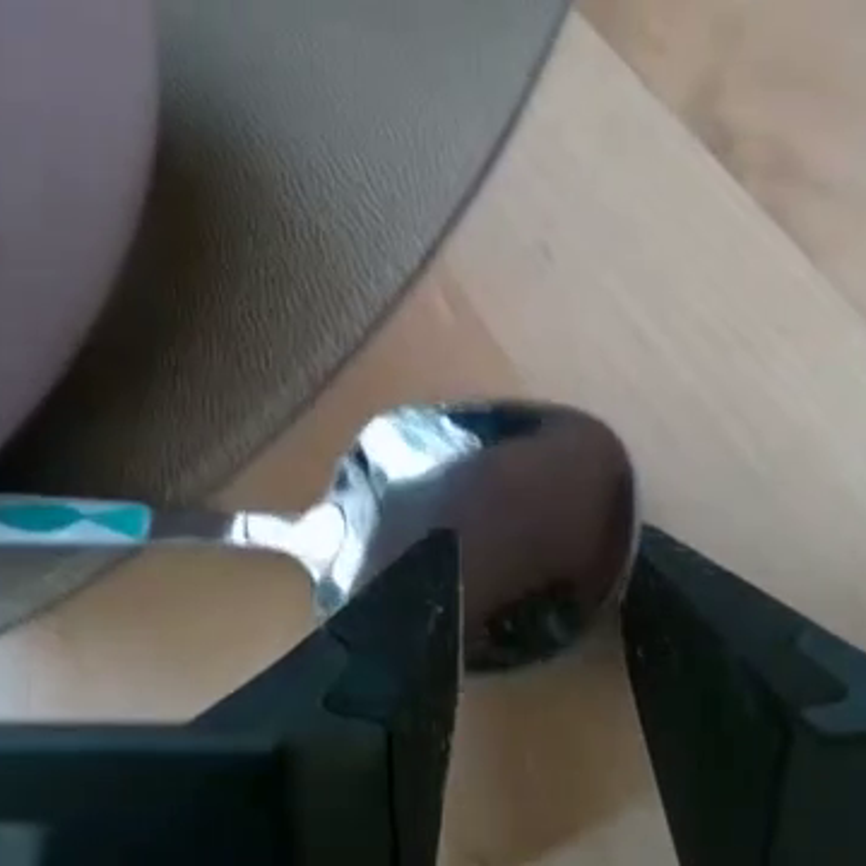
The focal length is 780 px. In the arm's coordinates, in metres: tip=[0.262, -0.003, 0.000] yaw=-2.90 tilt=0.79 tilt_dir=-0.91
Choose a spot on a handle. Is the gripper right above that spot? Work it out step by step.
Handle: pixel (32, 520)
Spot straight below the gripper: (540, 564)
Gap right in the picture: about -0.094 m
Gap up in the picture: about 0.013 m
Picture right, in the arm's axes = (cos(yaw), sin(yaw)) = (cos(-2.90), sin(-2.90)) = (-0.971, -0.239)
Picture up, in the arm's axes = (-sin(yaw), cos(yaw)) = (0.239, -0.971)
Move = gap right * picture right + gap up * picture up = -0.094 * (-0.971, -0.239) + 0.013 * (0.239, -0.971) = (0.094, 0.010) m
New position = tip + move = (0.262, -0.003) + (0.094, 0.010) = (0.356, 0.007) m
Distance to move = sqrt(0.094^2 + 0.010^2) = 0.095 m
Lined up (within 0.02 m)? 0.095 >= 0.02, so no
